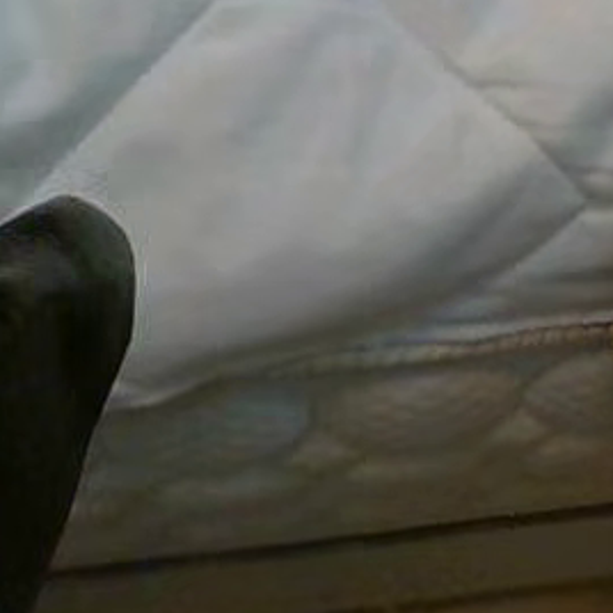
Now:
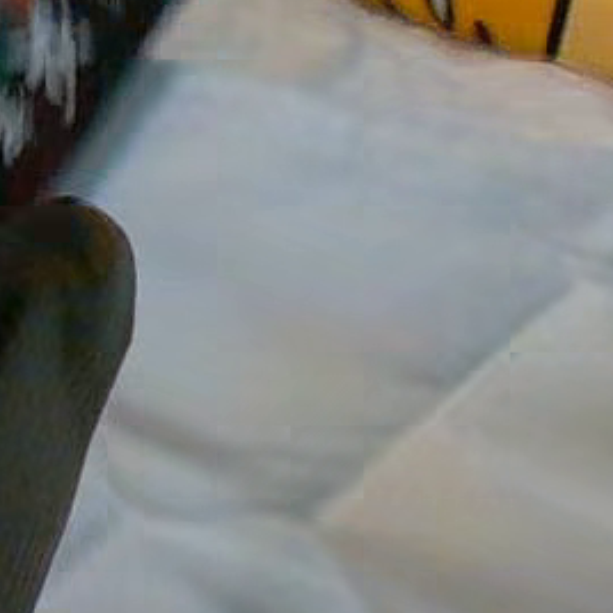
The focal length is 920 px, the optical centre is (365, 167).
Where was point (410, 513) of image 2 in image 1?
out of view
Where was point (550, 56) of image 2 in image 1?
out of view
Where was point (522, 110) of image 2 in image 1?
out of view
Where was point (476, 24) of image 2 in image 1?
out of view
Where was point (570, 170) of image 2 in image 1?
out of view
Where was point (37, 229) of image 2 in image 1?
on the gripper
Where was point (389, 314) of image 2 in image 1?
out of view
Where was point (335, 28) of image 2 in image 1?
out of view
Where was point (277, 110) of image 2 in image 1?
out of view
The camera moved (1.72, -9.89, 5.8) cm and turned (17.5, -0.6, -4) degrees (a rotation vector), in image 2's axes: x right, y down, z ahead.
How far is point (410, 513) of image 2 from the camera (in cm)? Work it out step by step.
In image 1: out of view, so can't triangulate
Depth ~ 21.0 cm
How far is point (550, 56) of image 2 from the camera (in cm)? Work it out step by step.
In image 1: out of view, so can't triangulate
Depth ~ 32.6 cm
